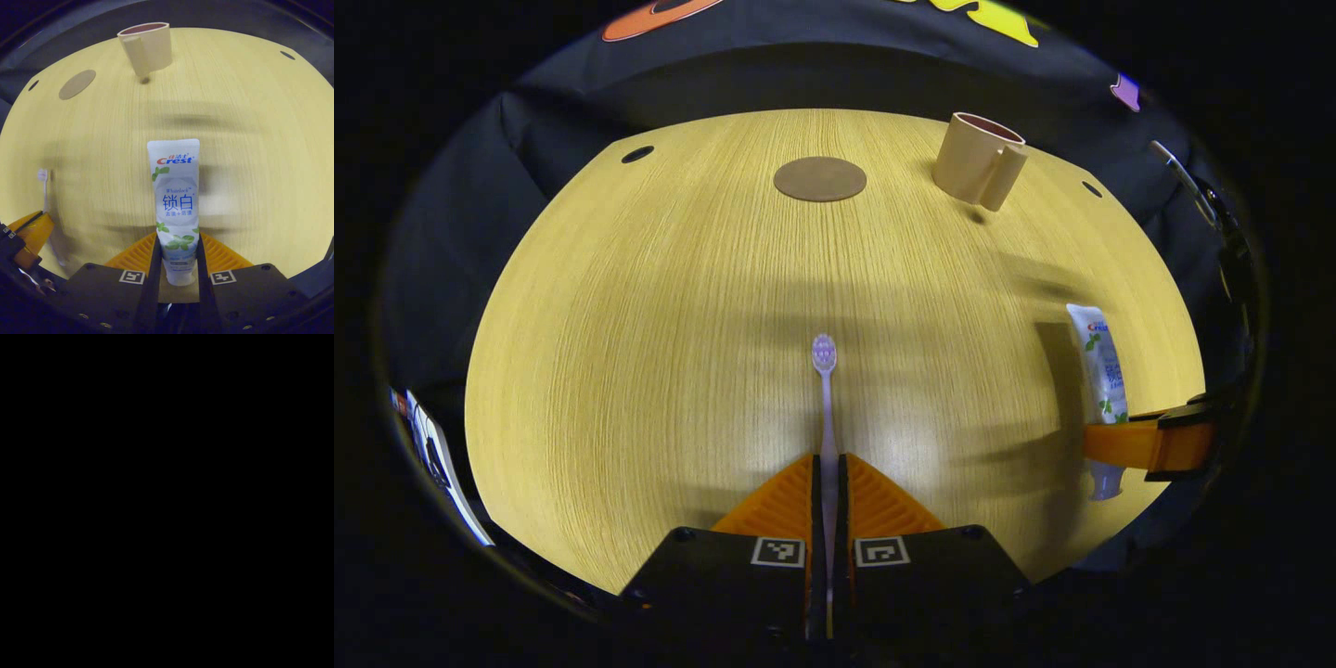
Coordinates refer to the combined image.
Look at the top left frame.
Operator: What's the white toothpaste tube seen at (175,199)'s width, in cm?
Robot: Approx. 3.2 centimetres.
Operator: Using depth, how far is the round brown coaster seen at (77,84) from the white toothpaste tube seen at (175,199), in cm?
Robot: Approx. 28.7 centimetres.
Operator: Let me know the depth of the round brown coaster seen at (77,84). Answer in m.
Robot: Approx. 0.179 metres.
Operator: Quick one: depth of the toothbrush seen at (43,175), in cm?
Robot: Approx. 15.6 centimetres.
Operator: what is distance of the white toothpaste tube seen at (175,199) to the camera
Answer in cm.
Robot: Approx. 11.1 centimetres.
